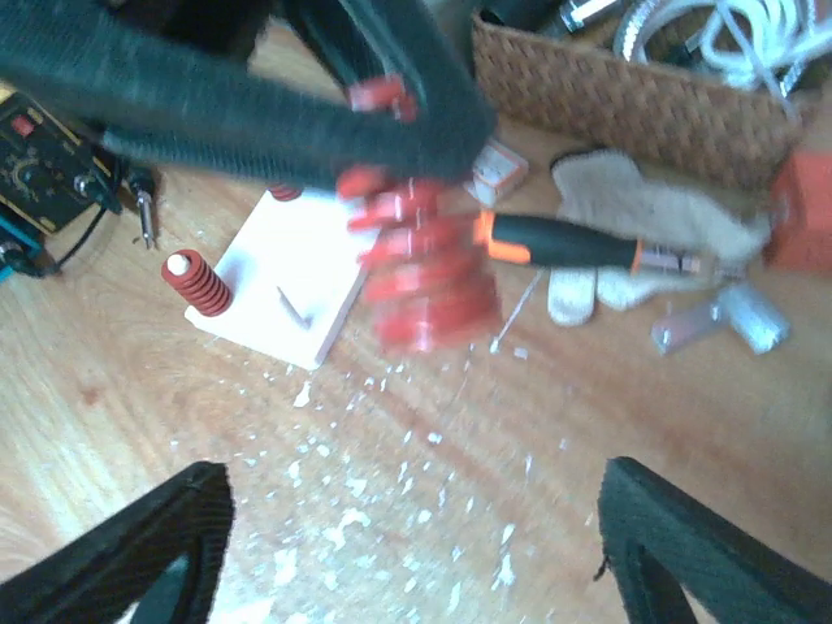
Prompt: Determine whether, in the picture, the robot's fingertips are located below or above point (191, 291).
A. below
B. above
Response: A

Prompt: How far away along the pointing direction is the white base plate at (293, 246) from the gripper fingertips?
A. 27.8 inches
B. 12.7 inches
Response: B

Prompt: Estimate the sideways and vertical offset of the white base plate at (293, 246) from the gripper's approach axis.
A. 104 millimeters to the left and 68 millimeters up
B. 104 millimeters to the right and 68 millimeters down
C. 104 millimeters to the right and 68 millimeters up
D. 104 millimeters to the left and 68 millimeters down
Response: D

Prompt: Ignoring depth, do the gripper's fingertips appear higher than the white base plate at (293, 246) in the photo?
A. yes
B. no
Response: B

